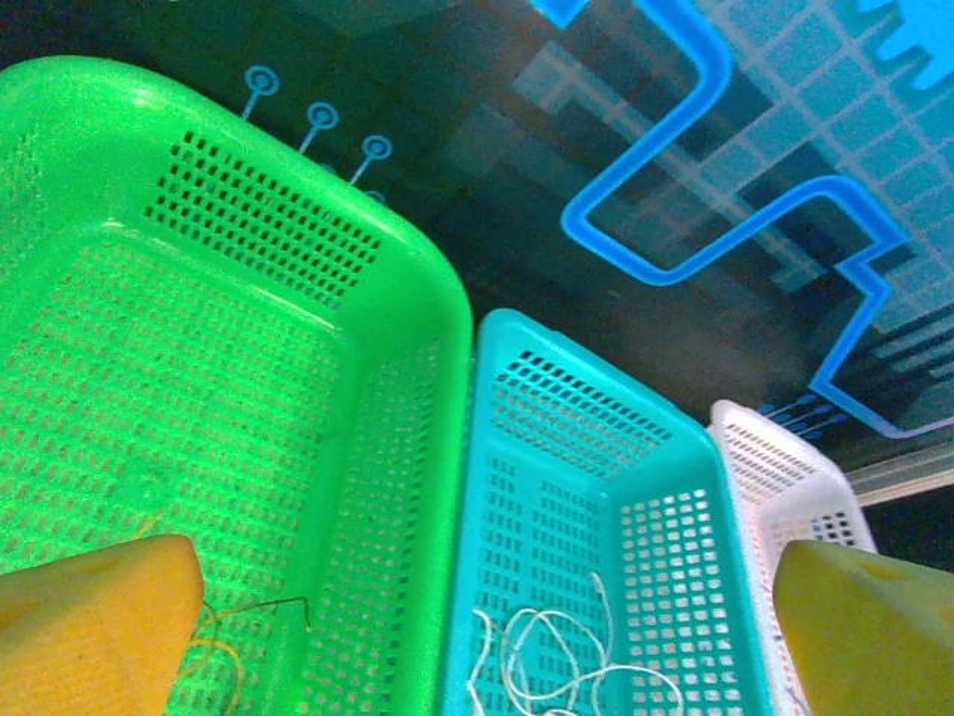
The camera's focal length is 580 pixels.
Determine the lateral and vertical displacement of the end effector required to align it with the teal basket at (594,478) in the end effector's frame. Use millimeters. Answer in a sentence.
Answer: In the end effector's frame, pointing the fingers straight at the teal basket at (594,478) calls for a shift of 97 mm to the right and 259 mm down.
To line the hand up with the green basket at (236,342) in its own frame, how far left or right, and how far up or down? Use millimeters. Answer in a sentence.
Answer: The in-plane displacement from the gripper axis to the green basket at (236,342) amounts to 160 mm to the left and 86 mm down.
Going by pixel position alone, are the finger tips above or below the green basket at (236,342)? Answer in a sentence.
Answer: In the picture, the finger tips are below the green basket at (236,342).
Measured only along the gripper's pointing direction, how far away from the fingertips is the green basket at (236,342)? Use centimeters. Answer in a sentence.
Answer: Ignoring sideways offset, the green basket at (236,342) is ahead of the fingertips along the gripper's pointing direction by 26.2 cm.
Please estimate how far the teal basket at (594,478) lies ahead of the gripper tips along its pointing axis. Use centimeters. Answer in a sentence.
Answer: The axial distance from the jaws to the teal basket at (594,478) is 34.7 cm.
